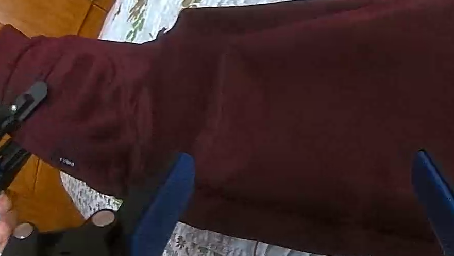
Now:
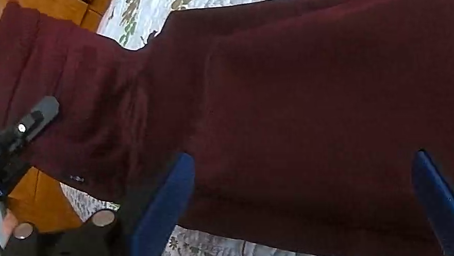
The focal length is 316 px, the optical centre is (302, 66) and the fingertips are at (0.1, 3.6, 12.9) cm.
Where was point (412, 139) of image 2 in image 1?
[422, 142]
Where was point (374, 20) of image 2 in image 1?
[393, 25]
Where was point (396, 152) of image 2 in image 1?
[404, 154]
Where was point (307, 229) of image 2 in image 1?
[311, 229]
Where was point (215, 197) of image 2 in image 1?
[218, 197]
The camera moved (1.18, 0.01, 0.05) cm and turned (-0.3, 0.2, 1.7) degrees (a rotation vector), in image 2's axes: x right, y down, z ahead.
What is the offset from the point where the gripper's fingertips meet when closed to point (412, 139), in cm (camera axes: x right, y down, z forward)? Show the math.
Match in image 1: (422, 142)
Lens distortion: too large to triangulate
Depth ≈ 13.7 cm
Right of the camera ≈ 5.1 cm
Down from the camera ≈ 3.4 cm
Offset = (right, down, depth) - fingertips = (5.1, 3.4, 13.7) - (0.1, 3.6, 12.9) = (5.0, -0.2, 0.8) cm
Between the fingers? maybe
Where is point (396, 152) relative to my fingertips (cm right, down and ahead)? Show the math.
Match in image 1: (404, 154)
Lens distortion: too large to triangulate
Depth ≈ 14.0 cm
Right of the camera ≈ 4.4 cm
Down from the camera ≈ 4.0 cm
Offset = (right, down, depth) - fingertips = (4.4, 4.0, 14.0) - (0.1, 3.6, 12.9) = (4.3, 0.4, 1.1) cm
Between the fingers? maybe
